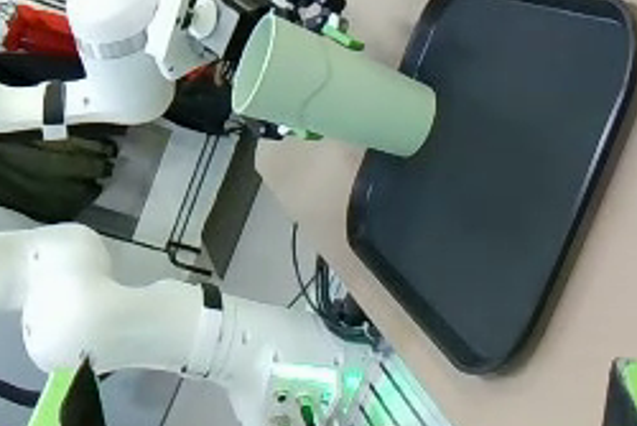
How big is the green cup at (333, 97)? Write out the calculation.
Actual span: about 16.7 cm
Edge pixels: (242, 57), (424, 137)
Apparent span = sqrt((424 - 242)^2 + (137 - 57)^2) = 199 px
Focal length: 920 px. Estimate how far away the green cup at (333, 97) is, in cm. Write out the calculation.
Depth = focal length * actual span / apparent span = 920 * 16.7 / 199 = 77.2 cm
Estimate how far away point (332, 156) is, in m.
0.977
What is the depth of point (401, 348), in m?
0.699
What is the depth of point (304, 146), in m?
1.063
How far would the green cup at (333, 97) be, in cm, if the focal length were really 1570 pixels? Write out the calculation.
Depth = focal length * actual span / apparent span = 1570 * 16.7 / 199 = 131.8 cm
